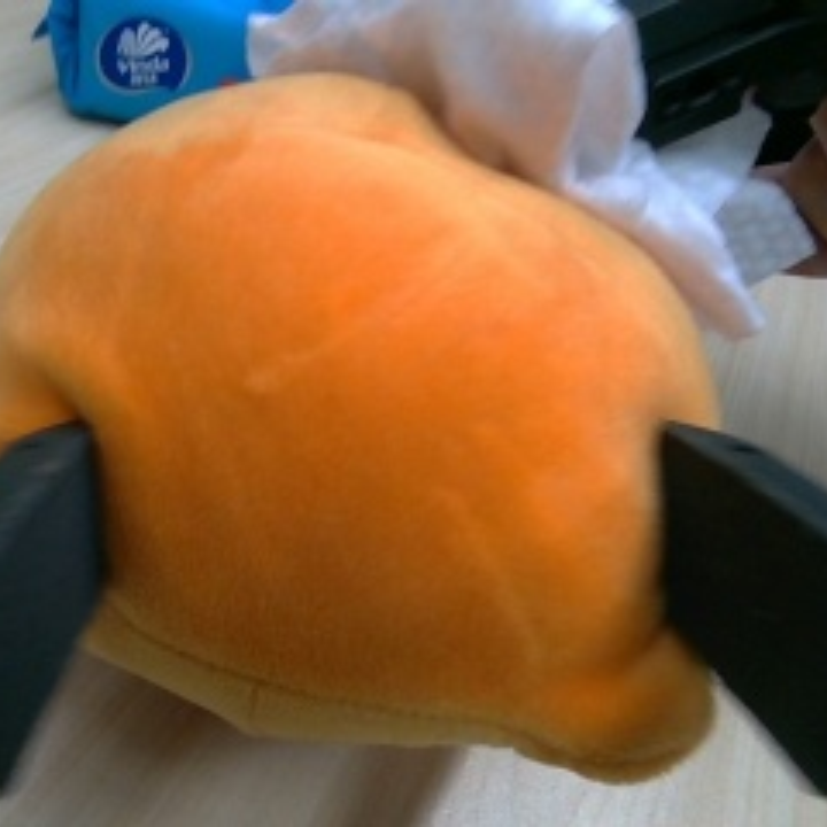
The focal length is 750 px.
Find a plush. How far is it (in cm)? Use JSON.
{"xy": [353, 397], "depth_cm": 7.9}
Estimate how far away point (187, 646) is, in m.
0.088
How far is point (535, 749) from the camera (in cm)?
9.0
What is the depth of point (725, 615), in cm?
7.7
